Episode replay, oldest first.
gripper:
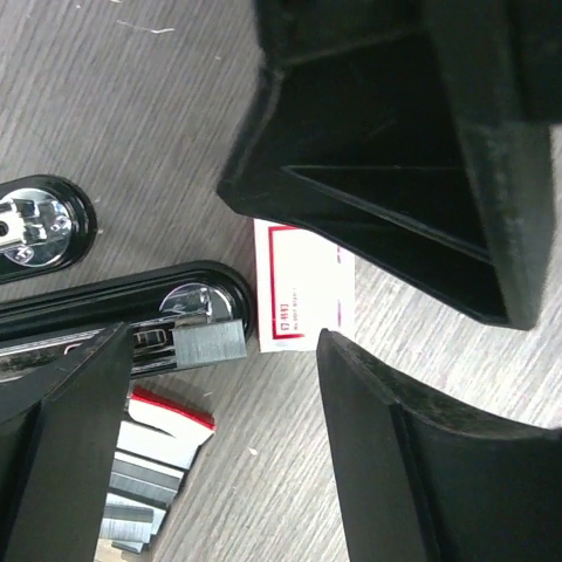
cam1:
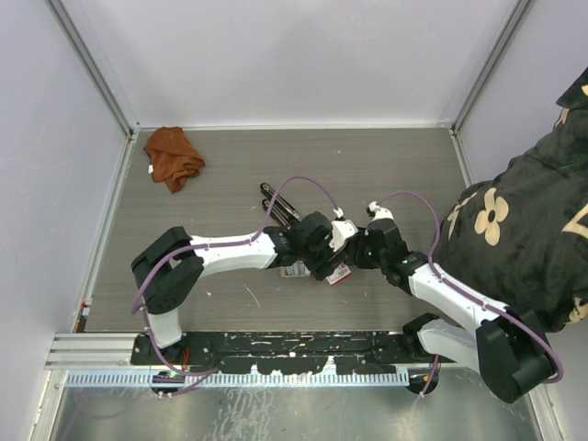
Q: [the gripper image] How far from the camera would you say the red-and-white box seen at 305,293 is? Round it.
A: 0.17 metres
